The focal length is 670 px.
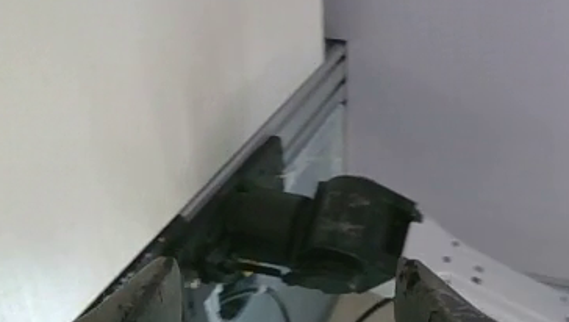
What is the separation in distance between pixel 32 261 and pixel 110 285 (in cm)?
7.7

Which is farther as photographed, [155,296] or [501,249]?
[501,249]

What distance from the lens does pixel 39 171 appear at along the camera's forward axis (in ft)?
1.185

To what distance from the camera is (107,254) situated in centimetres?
42.7

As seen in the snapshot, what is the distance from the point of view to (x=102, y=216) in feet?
1.369

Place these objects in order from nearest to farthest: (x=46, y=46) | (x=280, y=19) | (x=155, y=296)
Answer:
(x=155, y=296) < (x=46, y=46) < (x=280, y=19)

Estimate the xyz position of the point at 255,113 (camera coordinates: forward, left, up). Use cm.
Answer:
(60.6, 2.6, 4.2)

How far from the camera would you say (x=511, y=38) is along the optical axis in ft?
2.372

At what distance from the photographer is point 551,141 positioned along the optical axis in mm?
761

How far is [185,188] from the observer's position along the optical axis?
1.670 feet

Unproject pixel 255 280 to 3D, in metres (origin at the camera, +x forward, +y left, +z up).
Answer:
(0.632, 0.027, -0.114)

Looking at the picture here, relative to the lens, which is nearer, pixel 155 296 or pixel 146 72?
pixel 155 296

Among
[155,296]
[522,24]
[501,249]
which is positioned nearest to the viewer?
[155,296]

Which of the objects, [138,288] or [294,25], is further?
[294,25]

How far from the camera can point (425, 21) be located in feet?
2.465

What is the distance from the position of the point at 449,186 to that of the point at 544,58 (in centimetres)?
20.1

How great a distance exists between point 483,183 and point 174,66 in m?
0.485

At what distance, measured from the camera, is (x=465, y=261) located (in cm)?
51.5

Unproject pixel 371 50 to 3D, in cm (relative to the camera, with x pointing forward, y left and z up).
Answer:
(79.4, -10.2, 12.9)

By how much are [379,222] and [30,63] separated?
27.4 centimetres

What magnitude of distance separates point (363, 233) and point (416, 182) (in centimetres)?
37.8

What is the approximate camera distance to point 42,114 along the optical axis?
35.7 centimetres

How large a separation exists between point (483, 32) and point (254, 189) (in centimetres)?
33.7
